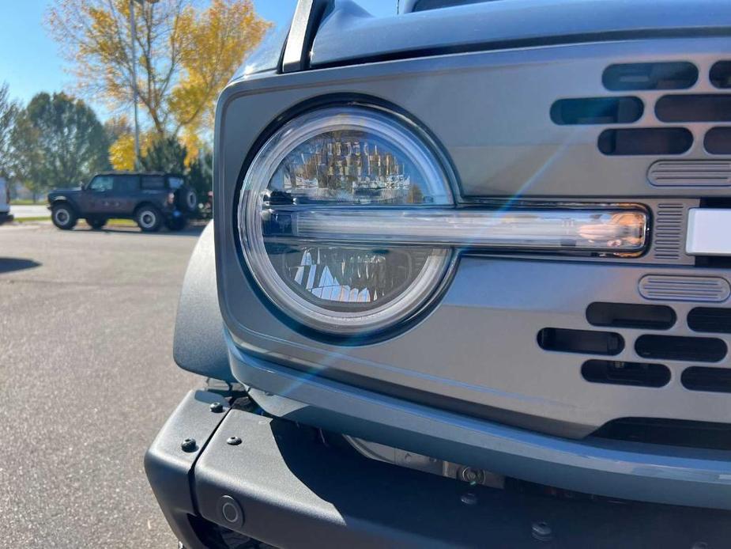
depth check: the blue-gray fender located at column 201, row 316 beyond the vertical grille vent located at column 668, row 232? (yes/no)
yes
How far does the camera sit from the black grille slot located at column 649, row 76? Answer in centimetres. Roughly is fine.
around 75 centimetres
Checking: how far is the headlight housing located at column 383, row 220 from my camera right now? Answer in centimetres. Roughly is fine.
around 82 centimetres
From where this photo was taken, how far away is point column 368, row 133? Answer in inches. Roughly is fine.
around 33 inches
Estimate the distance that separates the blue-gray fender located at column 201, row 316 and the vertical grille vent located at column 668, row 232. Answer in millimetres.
around 623 millimetres
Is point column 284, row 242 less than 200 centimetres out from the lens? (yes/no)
yes
